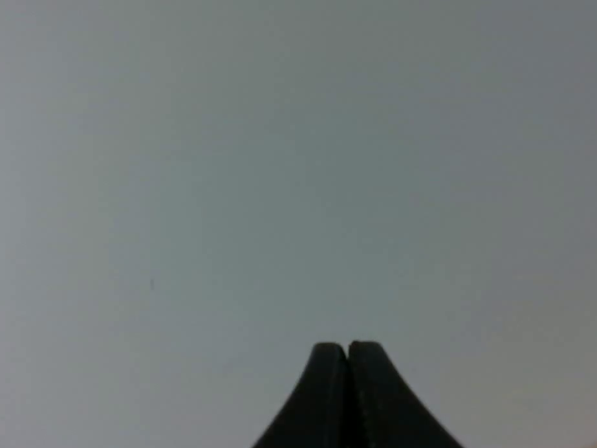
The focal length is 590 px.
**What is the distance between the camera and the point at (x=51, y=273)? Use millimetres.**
It's 447 mm away.

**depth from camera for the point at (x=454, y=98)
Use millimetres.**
About 411 mm.

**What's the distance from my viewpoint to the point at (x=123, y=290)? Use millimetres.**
The camera is 451 mm from the point at (x=123, y=290).

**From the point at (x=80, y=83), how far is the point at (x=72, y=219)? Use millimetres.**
Looks like 96 mm.

